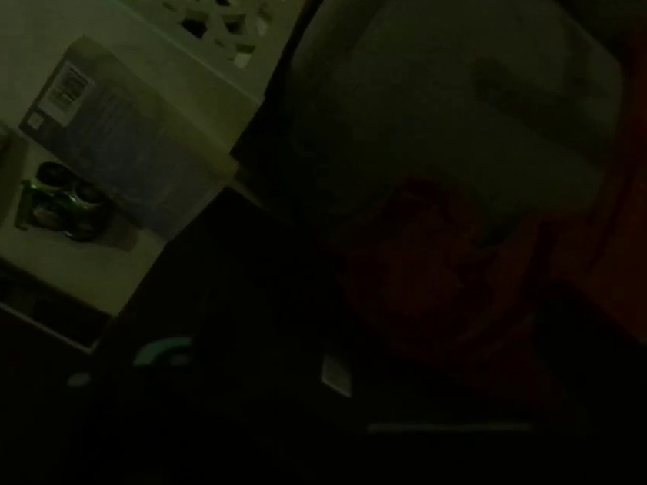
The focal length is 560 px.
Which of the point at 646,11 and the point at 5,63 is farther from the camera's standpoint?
the point at 646,11

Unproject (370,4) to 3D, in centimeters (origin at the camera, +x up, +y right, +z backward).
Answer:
(24.2, 4.7, -57.6)

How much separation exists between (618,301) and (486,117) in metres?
0.229

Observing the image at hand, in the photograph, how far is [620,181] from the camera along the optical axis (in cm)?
60.2

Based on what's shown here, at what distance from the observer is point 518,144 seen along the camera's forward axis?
0.586 meters

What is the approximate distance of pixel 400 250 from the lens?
1.950 ft

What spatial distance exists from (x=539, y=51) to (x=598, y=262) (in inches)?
8.86

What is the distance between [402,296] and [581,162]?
23.0 cm

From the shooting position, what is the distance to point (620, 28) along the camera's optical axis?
2.304 ft

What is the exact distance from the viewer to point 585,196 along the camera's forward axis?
59.9 centimetres

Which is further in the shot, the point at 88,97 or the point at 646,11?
the point at 646,11

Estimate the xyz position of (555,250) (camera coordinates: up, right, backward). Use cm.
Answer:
(-0.8, 22.9, -58.0)

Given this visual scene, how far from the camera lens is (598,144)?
1.992 feet

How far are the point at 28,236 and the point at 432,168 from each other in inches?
17.16

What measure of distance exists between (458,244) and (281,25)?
0.355 m

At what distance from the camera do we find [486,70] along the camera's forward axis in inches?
22.81

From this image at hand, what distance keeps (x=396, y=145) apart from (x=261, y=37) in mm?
209

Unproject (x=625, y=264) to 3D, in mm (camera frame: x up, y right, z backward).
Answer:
(-22, 301, -589)

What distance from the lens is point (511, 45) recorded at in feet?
1.942

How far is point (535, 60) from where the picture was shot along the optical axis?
23.61 inches
